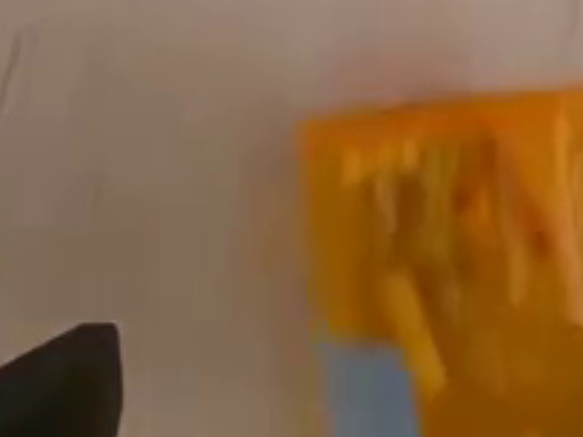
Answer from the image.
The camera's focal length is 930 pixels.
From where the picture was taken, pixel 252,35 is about 4.9 inches away.
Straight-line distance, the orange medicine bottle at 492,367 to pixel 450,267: 0.5 inches.
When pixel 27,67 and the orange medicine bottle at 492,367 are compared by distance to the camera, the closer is the orange medicine bottle at 492,367.
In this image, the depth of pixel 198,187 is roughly 5.0 inches.
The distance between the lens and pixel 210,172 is 5.0 inches.
